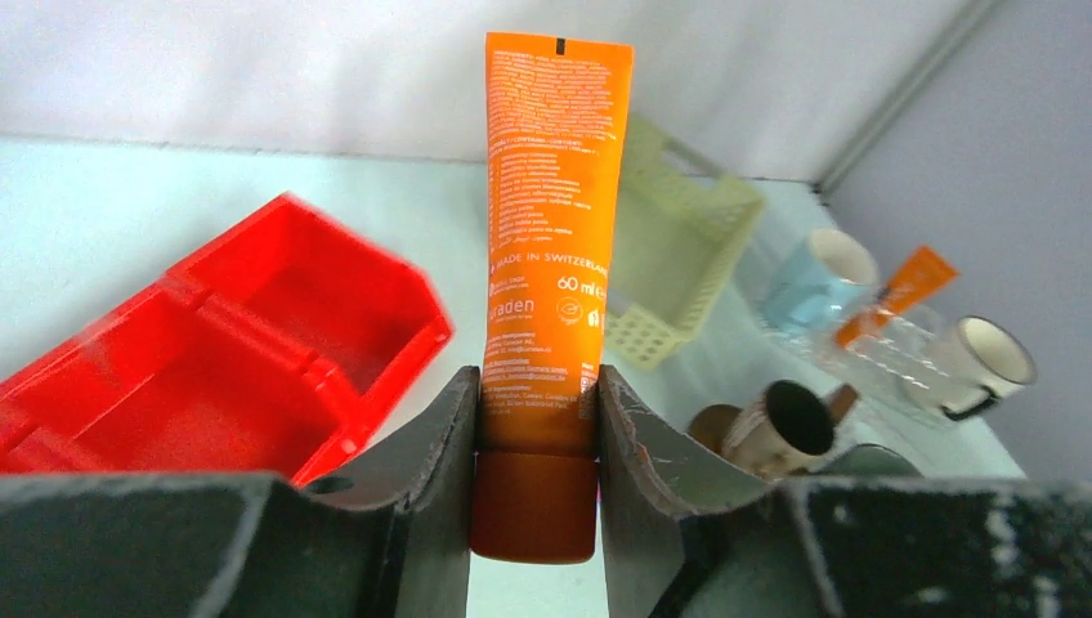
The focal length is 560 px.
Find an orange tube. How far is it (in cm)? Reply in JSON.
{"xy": [555, 77], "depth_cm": 15.5}
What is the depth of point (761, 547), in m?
0.04
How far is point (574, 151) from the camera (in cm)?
14.6
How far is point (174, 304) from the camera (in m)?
0.38
